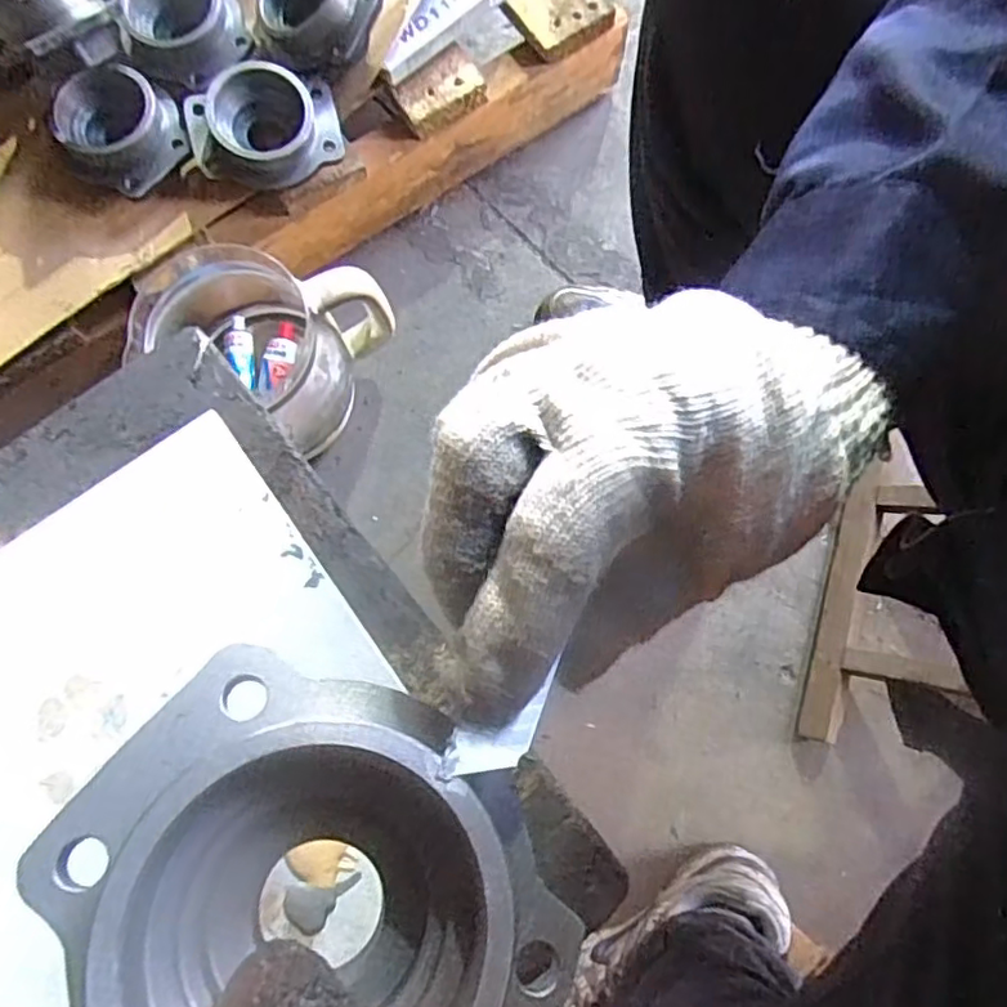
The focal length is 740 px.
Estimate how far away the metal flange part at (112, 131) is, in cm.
62.6
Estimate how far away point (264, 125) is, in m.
0.618
